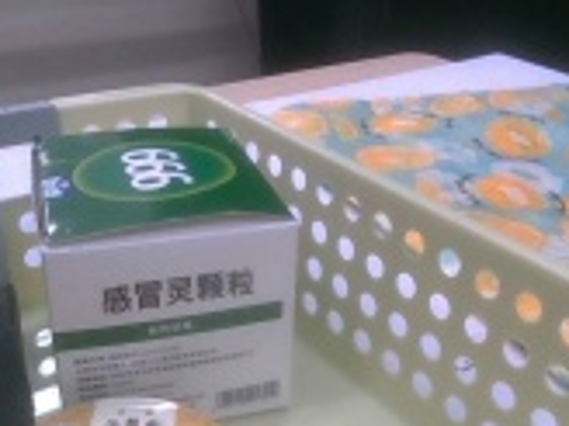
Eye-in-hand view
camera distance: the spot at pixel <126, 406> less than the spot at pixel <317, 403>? Yes
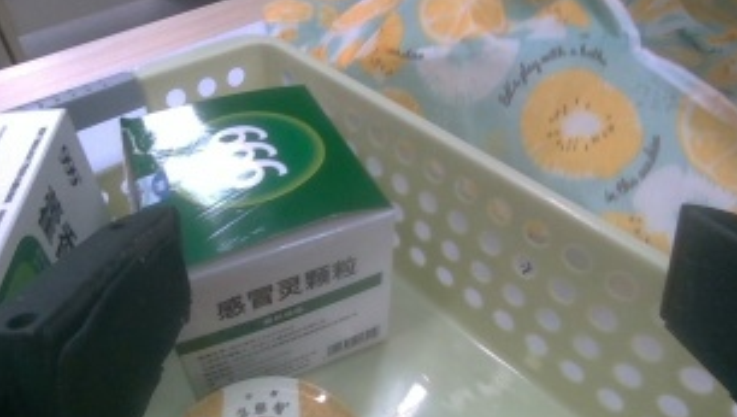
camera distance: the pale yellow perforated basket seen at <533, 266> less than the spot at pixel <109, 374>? No
